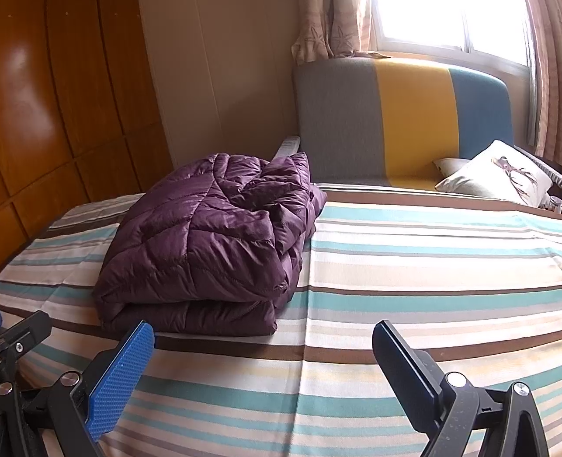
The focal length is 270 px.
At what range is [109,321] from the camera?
0.278 meters

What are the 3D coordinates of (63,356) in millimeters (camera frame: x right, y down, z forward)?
(-279, 159, 236)

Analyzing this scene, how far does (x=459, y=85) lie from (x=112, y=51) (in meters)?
1.818

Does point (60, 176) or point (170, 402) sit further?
point (60, 176)

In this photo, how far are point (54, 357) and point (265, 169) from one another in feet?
1.282

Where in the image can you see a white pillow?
[495, 175]

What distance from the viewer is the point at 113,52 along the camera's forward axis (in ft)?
3.701

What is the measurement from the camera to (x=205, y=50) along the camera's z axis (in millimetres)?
1298

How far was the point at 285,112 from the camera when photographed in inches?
54.28

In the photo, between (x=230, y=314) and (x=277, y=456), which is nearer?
(x=277, y=456)

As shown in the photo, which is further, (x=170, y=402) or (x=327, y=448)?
(x=170, y=402)

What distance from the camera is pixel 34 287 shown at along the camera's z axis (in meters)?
0.386

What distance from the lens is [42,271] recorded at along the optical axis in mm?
439

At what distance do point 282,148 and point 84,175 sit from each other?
101.3 cm

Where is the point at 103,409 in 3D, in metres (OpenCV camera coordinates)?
(-0.052, 0.052, 0.054)

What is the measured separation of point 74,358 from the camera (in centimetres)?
23.4

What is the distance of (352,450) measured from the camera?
151mm

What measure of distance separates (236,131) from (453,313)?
150.5cm
